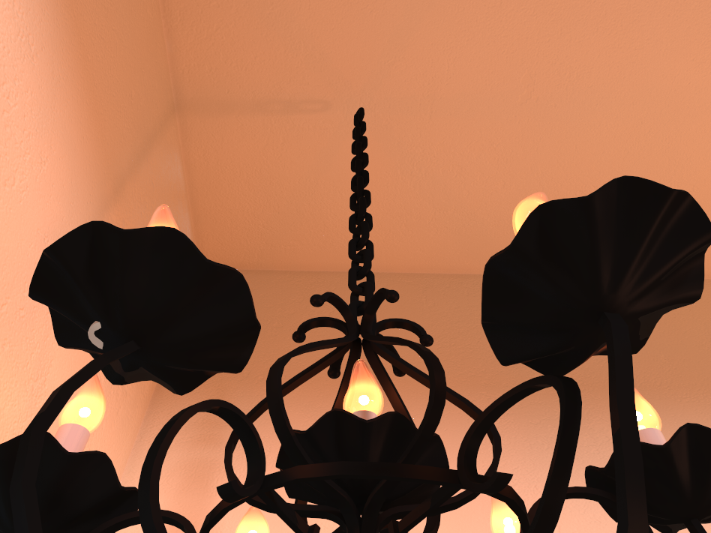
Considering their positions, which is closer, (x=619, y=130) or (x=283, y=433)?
(x=283, y=433)

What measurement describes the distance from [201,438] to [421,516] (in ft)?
2.45

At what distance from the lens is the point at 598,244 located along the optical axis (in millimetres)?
350

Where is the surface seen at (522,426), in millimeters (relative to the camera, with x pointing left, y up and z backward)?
(-286, -275, -1131)

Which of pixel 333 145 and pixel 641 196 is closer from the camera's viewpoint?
pixel 641 196

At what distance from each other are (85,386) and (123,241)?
281 mm

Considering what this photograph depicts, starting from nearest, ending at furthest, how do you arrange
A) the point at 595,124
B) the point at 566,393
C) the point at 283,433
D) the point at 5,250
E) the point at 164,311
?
the point at 566,393
the point at 164,311
the point at 283,433
the point at 5,250
the point at 595,124

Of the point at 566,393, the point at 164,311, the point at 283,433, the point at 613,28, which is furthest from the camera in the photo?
the point at 613,28

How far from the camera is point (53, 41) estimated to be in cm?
77

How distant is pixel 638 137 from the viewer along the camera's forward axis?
134 centimetres

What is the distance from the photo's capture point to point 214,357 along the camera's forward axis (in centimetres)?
40

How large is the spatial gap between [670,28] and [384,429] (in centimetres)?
106

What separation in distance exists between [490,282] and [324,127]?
100 centimetres

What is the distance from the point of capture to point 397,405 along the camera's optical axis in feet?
2.11

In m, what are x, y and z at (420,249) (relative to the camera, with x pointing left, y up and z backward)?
(-0.15, 0.04, -1.50)

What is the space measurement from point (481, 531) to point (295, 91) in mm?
847

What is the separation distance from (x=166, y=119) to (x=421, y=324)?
2.10ft

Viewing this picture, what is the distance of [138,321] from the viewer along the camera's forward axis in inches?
14.7

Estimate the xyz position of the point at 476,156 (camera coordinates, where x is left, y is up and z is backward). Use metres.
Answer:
(-0.25, 0.22, -1.36)

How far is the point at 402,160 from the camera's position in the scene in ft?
4.49

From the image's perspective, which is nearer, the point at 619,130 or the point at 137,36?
the point at 137,36

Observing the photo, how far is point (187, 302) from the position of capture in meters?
0.38

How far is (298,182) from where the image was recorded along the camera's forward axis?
4.58 ft
